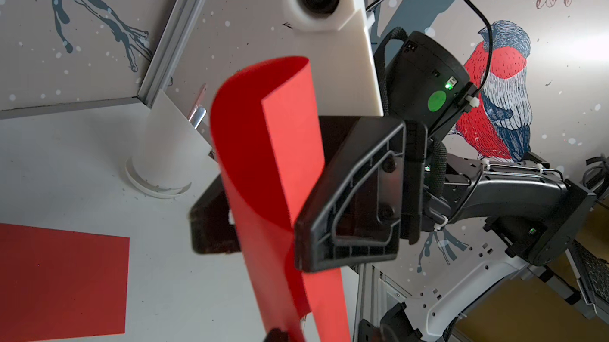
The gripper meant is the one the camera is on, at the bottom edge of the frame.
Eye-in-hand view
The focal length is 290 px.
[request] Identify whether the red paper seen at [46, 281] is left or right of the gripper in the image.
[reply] Left.
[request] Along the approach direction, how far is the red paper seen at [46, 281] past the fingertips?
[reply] Roughly 19.3 centimetres ahead of the tips.
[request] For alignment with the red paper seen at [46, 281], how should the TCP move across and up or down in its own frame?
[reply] The gripper should go 34.3 centimetres to the left and 17.6 centimetres down.
